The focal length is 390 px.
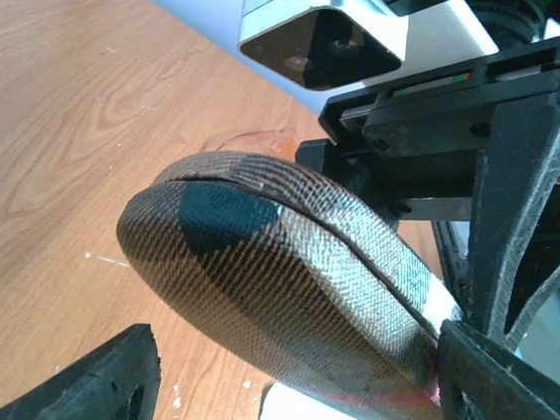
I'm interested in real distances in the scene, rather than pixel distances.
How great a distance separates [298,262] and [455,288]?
589mm

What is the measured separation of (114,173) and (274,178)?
34.5cm

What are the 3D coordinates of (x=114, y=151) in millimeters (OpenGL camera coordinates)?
(-164, 58, -392)

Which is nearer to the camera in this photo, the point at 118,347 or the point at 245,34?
the point at 118,347

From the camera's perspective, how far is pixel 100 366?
0.07 metres

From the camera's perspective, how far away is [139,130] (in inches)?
16.99

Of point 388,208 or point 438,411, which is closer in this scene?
point 438,411

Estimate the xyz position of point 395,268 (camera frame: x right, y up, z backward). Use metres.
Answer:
(0.023, -0.012, -0.078)

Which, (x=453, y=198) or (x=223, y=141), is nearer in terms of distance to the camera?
(x=453, y=198)

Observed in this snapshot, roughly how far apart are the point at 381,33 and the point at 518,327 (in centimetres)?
9.4

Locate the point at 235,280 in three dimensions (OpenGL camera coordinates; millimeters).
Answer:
(-8, -13, -70)

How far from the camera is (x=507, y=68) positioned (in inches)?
5.05

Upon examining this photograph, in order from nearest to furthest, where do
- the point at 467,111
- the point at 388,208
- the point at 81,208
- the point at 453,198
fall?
the point at 467,111 < the point at 453,198 < the point at 388,208 < the point at 81,208

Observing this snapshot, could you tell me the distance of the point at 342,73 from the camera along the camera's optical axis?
133 millimetres

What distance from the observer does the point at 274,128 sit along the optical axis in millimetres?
605

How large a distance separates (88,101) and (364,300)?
42.5 centimetres

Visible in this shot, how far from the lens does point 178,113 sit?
0.49 meters

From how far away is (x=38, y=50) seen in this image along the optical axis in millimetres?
421

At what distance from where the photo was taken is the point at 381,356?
0.260 feet

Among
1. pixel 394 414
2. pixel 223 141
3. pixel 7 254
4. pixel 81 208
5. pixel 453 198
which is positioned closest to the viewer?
pixel 394 414

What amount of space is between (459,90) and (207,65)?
21.48 inches

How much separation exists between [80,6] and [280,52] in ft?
1.72

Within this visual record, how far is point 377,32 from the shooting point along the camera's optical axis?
11.1 centimetres
